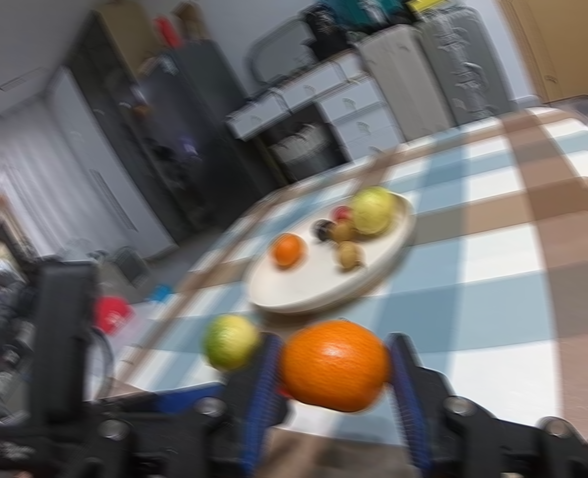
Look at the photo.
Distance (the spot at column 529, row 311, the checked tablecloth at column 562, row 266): 5 cm
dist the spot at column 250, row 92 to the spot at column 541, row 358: 265 cm
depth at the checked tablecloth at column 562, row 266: 18 cm
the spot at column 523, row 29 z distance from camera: 139 cm
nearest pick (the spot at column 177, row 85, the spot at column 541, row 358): the spot at column 541, row 358
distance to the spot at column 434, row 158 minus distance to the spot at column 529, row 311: 32 cm
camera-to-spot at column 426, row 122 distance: 163 cm
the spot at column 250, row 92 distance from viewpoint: 244 cm
